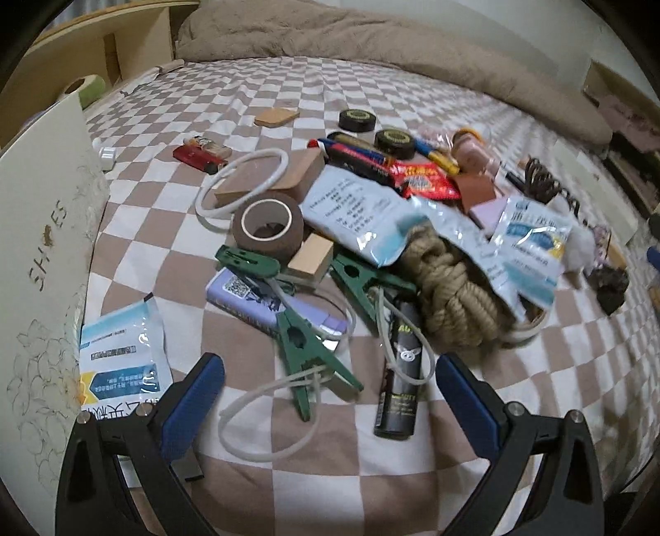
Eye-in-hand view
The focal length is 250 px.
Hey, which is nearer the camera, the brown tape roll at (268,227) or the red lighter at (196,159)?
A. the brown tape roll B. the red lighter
A
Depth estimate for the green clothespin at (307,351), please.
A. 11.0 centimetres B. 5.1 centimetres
A
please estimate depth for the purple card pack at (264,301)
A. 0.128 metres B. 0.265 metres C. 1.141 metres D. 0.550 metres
A
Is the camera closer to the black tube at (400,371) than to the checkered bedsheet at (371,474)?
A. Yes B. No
B
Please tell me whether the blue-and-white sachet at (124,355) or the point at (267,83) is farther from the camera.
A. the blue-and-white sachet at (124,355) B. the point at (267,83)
B
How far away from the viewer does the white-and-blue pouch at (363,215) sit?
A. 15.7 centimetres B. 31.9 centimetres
A
